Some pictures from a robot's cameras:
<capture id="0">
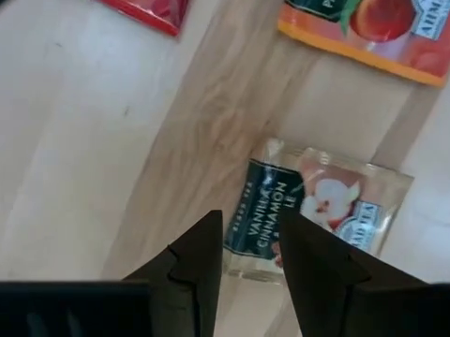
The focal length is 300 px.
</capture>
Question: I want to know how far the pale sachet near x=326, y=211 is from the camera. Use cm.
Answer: Estimated at 14.1 cm.

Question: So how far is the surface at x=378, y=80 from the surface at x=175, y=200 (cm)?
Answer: Around 10.2 cm.

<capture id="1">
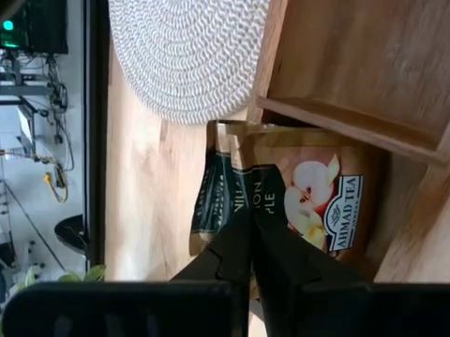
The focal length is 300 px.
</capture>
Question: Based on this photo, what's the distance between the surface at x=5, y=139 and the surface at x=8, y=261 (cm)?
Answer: Just about 177.5 cm.

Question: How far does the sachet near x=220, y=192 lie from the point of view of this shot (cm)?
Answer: I'd estimate 12.0 cm.

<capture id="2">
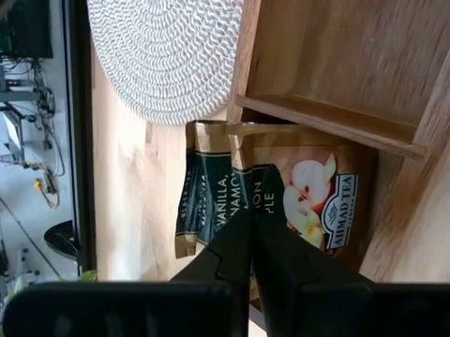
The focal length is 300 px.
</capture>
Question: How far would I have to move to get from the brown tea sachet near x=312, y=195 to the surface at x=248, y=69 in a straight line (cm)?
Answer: Looks like 5.6 cm.

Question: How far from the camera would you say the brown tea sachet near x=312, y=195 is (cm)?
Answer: 11.8 cm, roughly.

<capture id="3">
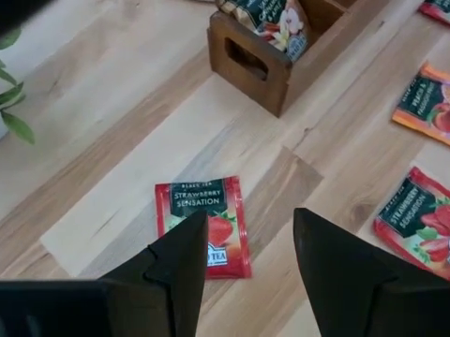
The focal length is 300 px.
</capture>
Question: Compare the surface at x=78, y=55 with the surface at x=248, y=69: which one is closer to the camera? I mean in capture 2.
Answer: The nearer one is the surface at x=248, y=69.

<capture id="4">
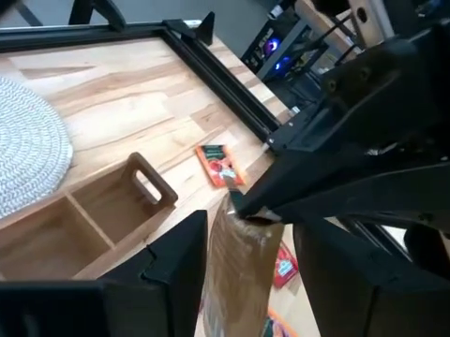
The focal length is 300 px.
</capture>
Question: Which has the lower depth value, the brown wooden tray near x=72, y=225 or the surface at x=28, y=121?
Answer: That would be the brown wooden tray near x=72, y=225.

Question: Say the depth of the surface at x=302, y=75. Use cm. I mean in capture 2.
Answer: Close to 14.3 cm.

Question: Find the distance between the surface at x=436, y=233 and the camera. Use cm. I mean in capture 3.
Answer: I'd estimate 21.7 cm.

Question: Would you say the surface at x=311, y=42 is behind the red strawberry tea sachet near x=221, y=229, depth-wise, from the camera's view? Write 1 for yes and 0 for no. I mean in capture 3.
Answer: 1

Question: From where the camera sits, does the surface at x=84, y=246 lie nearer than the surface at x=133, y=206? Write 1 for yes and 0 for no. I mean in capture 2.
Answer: 0

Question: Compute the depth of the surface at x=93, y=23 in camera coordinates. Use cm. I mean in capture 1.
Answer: About 28.1 cm.

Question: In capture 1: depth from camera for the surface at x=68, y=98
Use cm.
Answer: Looks like 230.4 cm.

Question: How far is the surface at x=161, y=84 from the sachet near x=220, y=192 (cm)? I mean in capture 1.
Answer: About 14.6 cm.

